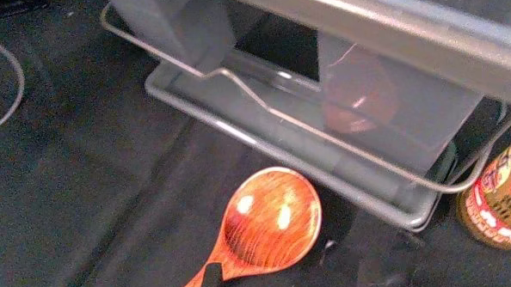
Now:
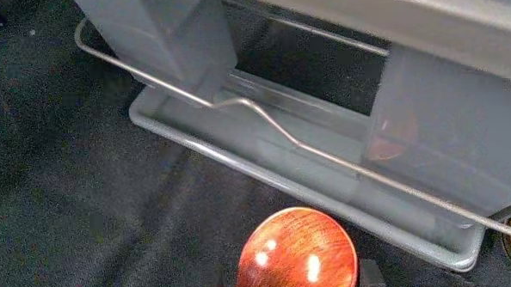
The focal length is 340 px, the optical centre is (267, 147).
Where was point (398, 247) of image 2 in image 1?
[363, 208]
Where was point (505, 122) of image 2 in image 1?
[403, 88]
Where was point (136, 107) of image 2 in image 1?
[151, 80]
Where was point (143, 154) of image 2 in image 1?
[155, 120]
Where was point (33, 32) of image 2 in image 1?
[71, 13]
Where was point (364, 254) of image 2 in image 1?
[334, 213]
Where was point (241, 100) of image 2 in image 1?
[222, 71]
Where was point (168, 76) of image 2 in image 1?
[173, 51]
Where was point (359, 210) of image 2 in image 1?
[332, 174]
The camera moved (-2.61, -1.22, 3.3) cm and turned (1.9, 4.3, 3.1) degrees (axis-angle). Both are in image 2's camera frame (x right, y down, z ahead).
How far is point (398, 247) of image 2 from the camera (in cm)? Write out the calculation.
In image 1: (363, 208)
Lens distortion: small
With the camera's turn undone = (363, 208) rotated by (-1.9, -4.3, -3.1) degrees = (340, 214)
Disparity in x = 340 - 398 = -58 px
Pixels from centre = 340 - 267 = 73 px
Depth = (focal length * move right - pixels from centre * move ahead) / disparity = (340 * (-2.61) - 73 * 3.3) / (-58) = (-887.4 - 240.9) / (-58) = -1128.3 / (-58) = 19.5 cm
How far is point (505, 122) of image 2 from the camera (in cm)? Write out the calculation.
In image 1: (403, 88)
Lens distortion: small
With the camera's turn undone = (403, 88) rotated by (-1.9, -4.3, -3.1) degrees = (371, 95)
Disparity in x = 371 - 505 = -134 px
Pixels from centre = 371 - 267 = 104 px
Depth = (focal length * move right - pixels from centre * move ahead) / disparity = (340 * (-2.61) - 104 * 3.3) / (-134) = (-887.4 - 343.2) / (-134) = -1230.6 / (-134) = 9.2 cm
